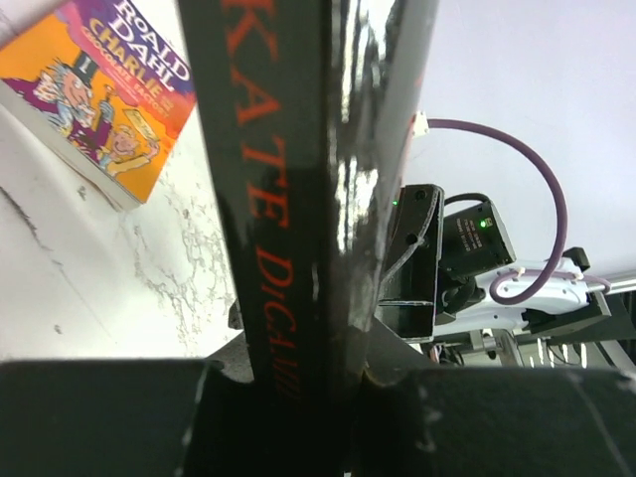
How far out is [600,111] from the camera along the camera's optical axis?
702mm

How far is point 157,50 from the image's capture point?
390 millimetres

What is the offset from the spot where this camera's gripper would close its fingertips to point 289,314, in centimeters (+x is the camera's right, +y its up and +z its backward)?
(-0.4, 0.7, 8.8)

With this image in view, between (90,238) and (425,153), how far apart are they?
25.26 inches

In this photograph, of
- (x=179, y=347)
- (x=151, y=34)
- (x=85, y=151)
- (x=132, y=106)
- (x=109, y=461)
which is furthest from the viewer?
(x=151, y=34)

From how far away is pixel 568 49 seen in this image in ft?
2.155

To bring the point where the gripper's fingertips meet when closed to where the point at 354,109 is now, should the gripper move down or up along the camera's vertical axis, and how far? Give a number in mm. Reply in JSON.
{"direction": "up", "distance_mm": 33}

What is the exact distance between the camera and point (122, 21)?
35.6 centimetres

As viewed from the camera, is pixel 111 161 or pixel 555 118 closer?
pixel 111 161

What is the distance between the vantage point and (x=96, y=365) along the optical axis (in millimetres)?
35

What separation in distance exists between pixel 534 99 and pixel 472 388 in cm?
81.2

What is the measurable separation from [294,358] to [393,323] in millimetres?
180

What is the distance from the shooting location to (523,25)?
0.646m

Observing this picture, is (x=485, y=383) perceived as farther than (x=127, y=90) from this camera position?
No

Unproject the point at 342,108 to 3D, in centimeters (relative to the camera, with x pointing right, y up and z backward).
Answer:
(0.2, 1.5, -4.4)

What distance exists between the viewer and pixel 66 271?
263mm

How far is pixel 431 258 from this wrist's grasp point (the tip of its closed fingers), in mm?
125

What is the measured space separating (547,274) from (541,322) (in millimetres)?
151

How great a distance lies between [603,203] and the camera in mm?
788

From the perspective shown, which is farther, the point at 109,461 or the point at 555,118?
the point at 555,118

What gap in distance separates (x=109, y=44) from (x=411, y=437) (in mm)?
402

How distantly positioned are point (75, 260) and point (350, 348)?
0.897ft

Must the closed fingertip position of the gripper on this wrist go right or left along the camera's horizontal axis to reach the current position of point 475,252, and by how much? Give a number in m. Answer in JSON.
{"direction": "right", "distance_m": 0.121}

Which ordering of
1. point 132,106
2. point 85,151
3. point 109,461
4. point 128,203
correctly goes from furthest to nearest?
point 132,106 > point 128,203 > point 85,151 > point 109,461

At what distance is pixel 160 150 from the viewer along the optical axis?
348 millimetres

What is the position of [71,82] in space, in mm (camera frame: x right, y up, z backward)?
(-186, 116, -283)

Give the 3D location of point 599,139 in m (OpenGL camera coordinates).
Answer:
(0.520, 0.190, -0.726)
